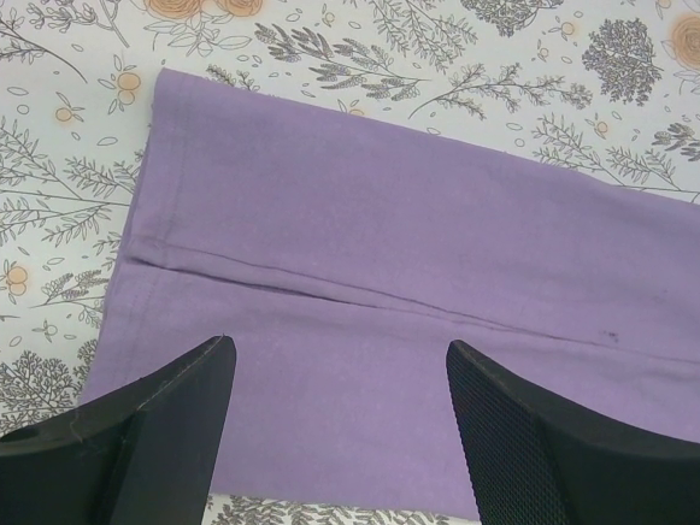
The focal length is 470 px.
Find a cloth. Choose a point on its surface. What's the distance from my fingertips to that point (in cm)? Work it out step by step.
Where the fingertips would meet: at (336, 350), depth ≈ 14.9 cm
Cloth: at (346, 243), depth ≈ 28.9 cm
Forward = object depth − fingertip depth = 28.9 − 14.9 = 14.0 cm
Right of the fingertips ≈ 0.5 cm
Down from the fingertips ≈ -4.8 cm
Straight-line distance = √(forward² + right² + down²) = √(14.0² + 0.5² + (-4.8)²) = 14.8 cm
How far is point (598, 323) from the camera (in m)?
0.30
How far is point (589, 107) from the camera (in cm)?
31.8
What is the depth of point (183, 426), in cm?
10.6
